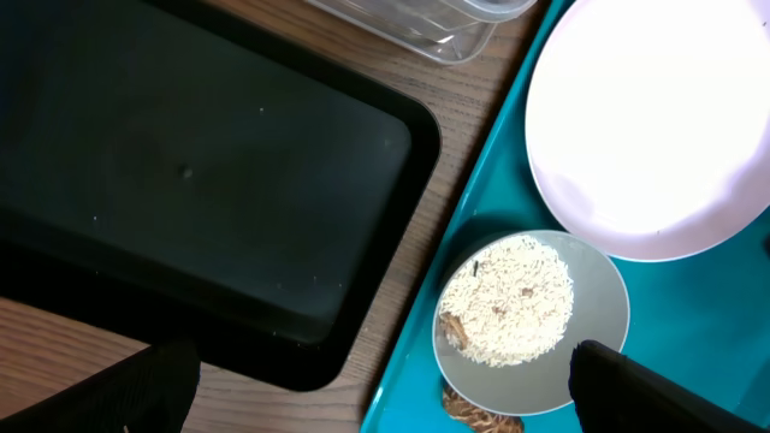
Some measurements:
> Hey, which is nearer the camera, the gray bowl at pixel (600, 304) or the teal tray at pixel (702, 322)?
gray bowl
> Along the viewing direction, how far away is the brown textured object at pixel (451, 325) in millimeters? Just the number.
260
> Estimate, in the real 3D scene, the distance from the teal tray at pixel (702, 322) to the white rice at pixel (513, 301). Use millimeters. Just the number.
162
